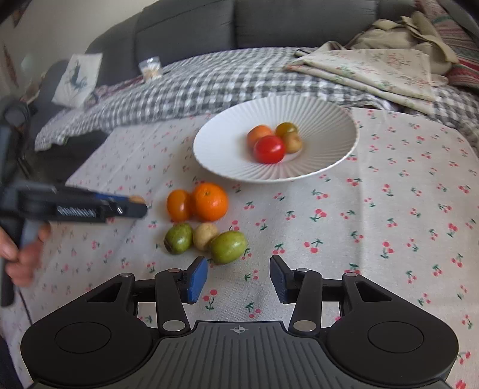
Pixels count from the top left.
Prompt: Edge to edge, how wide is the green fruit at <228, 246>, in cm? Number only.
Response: 3.3

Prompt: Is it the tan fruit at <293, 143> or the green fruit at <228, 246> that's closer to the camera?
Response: green fruit

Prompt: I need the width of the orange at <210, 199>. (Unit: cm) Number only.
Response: 3.6

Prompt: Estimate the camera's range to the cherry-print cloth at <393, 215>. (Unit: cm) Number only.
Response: 19.2

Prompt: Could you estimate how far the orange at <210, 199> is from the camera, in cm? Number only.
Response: 22.4

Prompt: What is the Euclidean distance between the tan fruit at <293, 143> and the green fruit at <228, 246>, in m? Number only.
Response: 0.160

